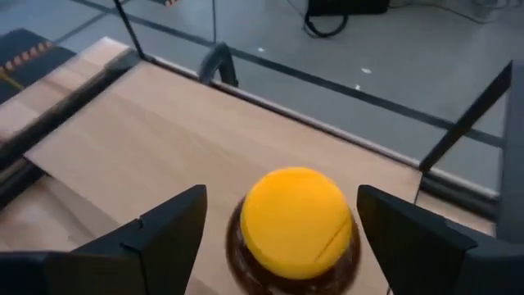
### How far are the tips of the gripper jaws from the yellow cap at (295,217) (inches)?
0.5 in

